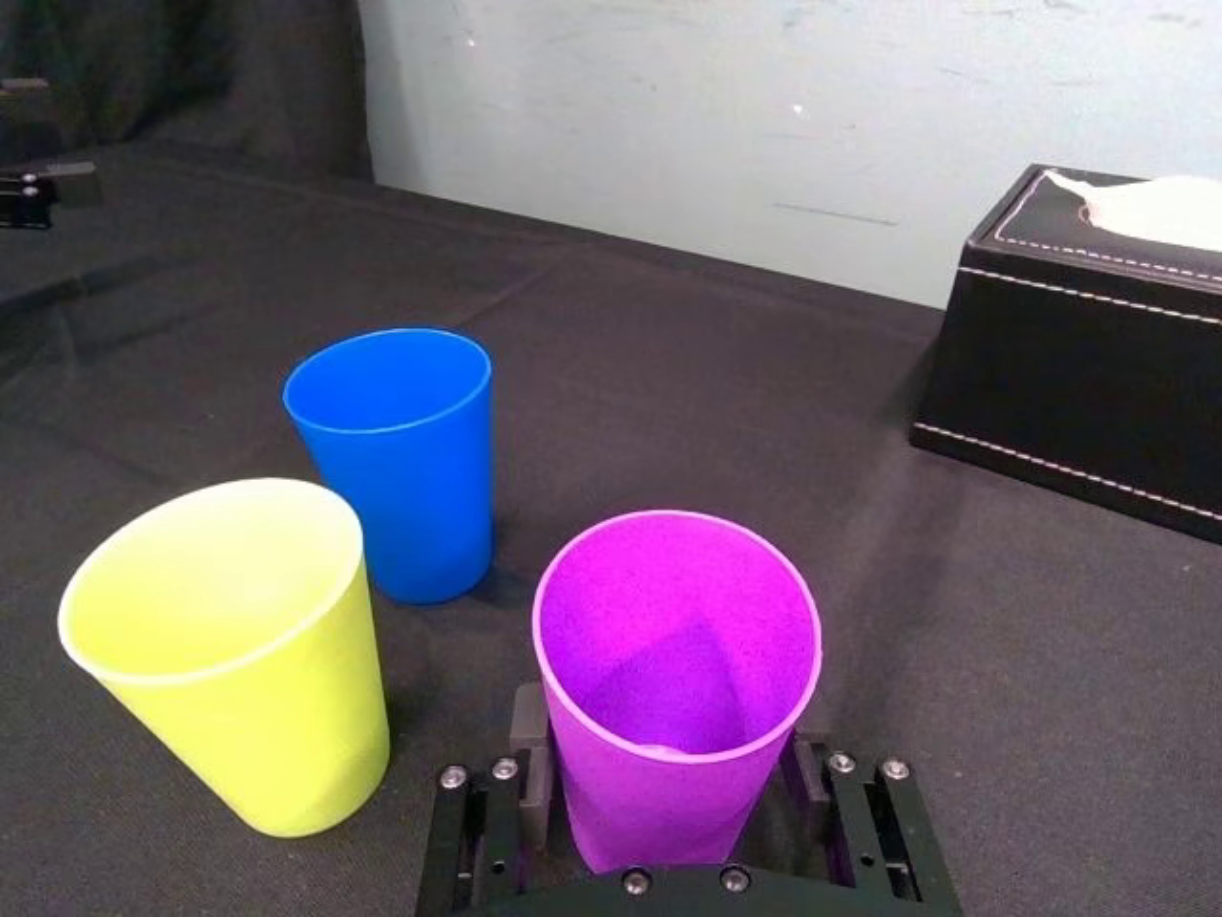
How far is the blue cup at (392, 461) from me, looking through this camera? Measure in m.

0.221 m

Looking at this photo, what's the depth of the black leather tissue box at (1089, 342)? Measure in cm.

27.6 cm

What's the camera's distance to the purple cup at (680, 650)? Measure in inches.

7.2 in

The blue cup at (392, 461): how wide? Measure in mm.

54 mm

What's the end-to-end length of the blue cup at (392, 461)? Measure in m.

0.092 m

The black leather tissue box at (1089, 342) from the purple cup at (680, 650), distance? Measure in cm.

20.6 cm

